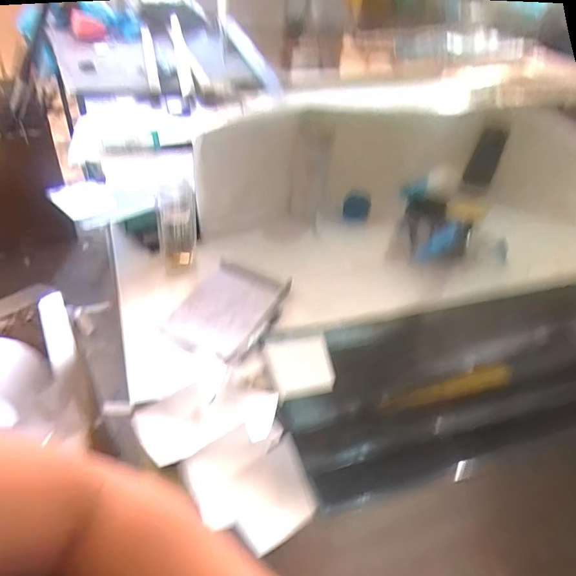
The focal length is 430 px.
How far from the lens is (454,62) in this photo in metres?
2.34

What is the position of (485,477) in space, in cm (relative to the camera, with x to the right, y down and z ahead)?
(24.0, 23.1, 52.7)

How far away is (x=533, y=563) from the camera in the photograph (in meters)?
0.47

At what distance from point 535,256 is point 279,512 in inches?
29.95

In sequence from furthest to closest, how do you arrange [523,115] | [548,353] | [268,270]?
[523,115] → [268,270] → [548,353]

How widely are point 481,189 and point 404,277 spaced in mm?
385

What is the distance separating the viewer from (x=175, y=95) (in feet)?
7.26

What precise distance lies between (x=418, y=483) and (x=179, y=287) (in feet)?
1.77

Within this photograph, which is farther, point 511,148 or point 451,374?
point 511,148

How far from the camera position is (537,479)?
0.53m

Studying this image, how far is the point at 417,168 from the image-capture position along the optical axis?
1.13 m

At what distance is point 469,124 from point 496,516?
90.2cm

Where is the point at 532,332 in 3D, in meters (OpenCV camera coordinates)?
(0.431, 0.078, 0.762)

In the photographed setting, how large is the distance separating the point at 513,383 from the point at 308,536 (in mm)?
388

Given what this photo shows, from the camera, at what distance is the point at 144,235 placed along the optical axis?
833 millimetres

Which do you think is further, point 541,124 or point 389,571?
point 541,124

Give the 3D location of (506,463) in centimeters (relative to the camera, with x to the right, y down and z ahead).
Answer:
(27.2, 21.8, 53.8)

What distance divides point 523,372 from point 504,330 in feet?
0.33

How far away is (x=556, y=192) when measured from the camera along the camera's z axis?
1.09 metres

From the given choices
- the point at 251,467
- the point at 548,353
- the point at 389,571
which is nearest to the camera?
the point at 389,571

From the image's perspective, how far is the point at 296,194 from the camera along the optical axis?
964 mm

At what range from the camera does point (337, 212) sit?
1047 mm
